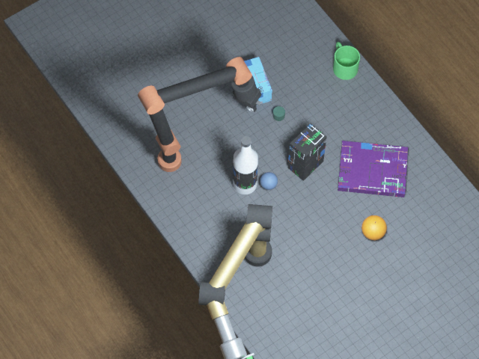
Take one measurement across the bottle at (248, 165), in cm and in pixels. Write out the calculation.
Physical span ≈ 7.1 cm
Endpoints: (233, 165), (257, 165)
Span in the image = 257 - 233 = 24 px
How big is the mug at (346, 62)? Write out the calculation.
Physical span ≈ 11.1 cm
Endpoints: (344, 79), (348, 46)
Span in the image = sqrt((348 - 344)^2 + (79 - 46)^2) = 33 px
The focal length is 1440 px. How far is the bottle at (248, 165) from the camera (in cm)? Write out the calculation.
Depth = focal length * physical span / span in the image = 1440 * 7.1 / 24 = 426.0 cm
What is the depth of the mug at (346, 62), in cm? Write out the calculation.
Depth = focal length * physical span / span in the image = 1440 * 11.1 / 33 = 484.4 cm
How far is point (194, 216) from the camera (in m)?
4.551
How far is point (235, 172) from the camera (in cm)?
447.9
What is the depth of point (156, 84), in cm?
475.8
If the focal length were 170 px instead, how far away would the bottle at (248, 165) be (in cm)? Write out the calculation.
Depth = focal length * physical span / span in the image = 170 * 7.1 / 24 = 50.3 cm
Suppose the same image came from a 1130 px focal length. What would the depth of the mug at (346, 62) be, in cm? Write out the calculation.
Depth = focal length * physical span / span in the image = 1130 * 11.1 / 33 = 380.1 cm
